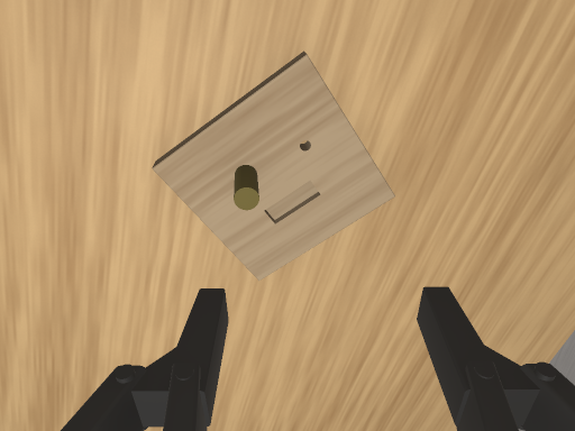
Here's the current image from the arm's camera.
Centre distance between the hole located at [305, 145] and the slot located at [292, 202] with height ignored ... 3.4 centimeters
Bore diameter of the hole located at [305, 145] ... 0.6 centimeters
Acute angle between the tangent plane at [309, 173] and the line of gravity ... 90 deg
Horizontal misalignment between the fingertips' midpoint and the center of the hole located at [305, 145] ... 2.0 centimeters
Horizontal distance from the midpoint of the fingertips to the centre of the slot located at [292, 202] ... 1.5 centimeters
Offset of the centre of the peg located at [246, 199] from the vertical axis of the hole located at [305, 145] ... 3.6 centimeters
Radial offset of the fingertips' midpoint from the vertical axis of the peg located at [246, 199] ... 2.5 centimeters
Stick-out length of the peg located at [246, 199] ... 2.9 centimeters
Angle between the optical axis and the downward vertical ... 30 deg
